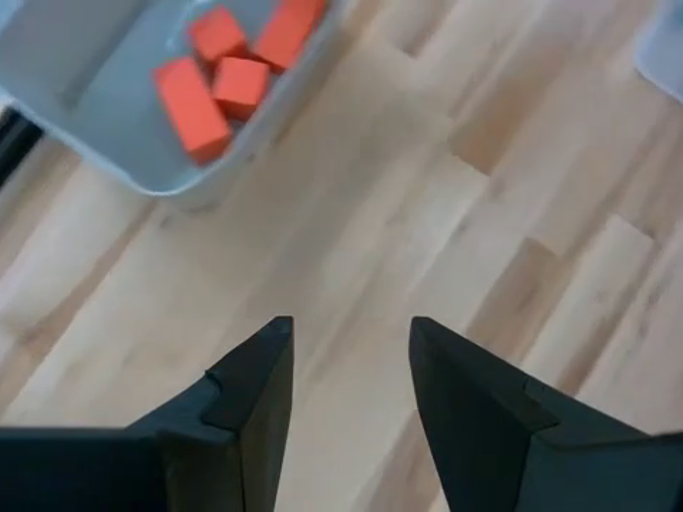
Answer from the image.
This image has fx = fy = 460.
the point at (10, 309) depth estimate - 11.4 inches
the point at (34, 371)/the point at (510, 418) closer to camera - the point at (510, 418)
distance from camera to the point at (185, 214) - 12.1 inches
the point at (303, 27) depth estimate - 12.3 inches
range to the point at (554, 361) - 12.4 inches
